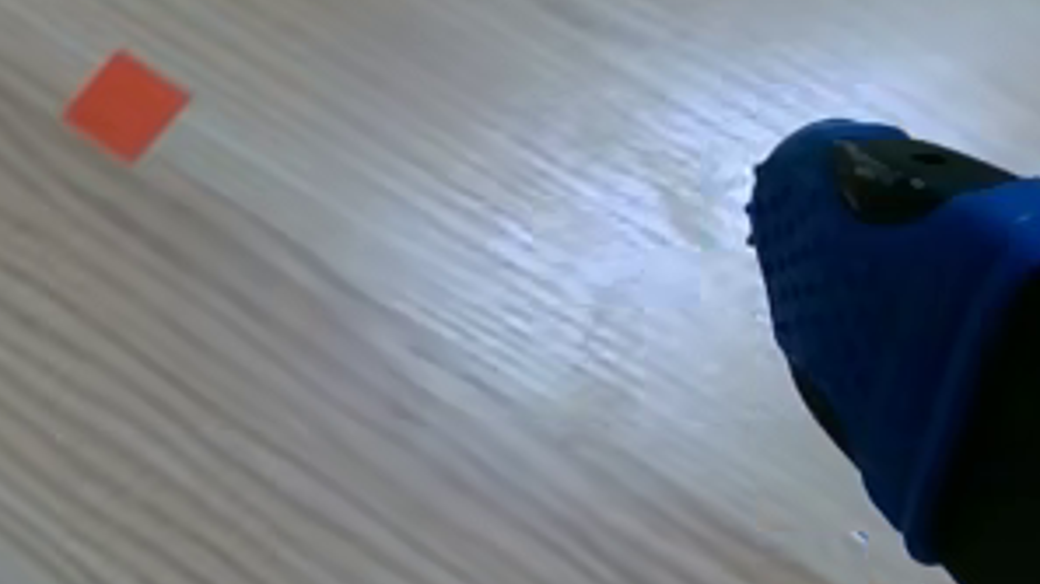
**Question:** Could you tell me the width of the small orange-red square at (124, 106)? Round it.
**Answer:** 2 centimetres.

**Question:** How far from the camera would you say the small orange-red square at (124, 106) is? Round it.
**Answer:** 30 centimetres.

